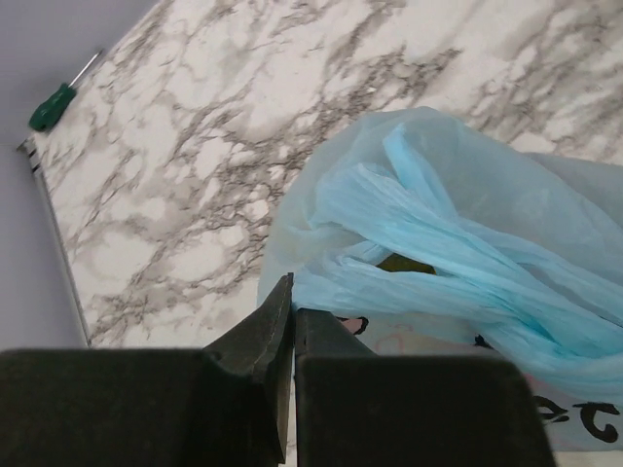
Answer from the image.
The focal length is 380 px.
[request] Estimate, in the real 3D scene, the distance from the spot at pixel column 527, row 45 to the spot at pixel column 257, row 448. I need it in cm. No need to be exact. Just the number.
[reply] 40
[request] What distance separates the spot at pixel column 598, row 116 from the camera in cm? No need to be exact. Just the number.
[reply] 31
[request] Give me the range from the camera to the spot at pixel column 90, row 233. I need it in cm. No need to be exact. Just the number.
[reply] 52
[request] Which one is deeper in the image, the spot at pixel column 164, row 342 or the spot at pixel column 606, row 451?
[reply] spot at pixel column 164, row 342
[request] what is distance of the spot at pixel column 71, row 263 to the camera
I need it in cm. No need to be exact. Just the number.
[reply] 53
[request] Guess how far the spot at pixel column 257, row 448 is from the lens. I need it in cm. No need to be exact. Just the number.
[reply] 6
[request] Along the viewing direction, how far away is the spot at pixel column 527, row 45 in cm? No need to be exact. Just the number.
[reply] 34
[request] Say how far the spot at pixel column 598, row 116 is from the spot at pixel column 71, row 263. I need it in cm. No need to be exact. Just the number.
[reply] 63
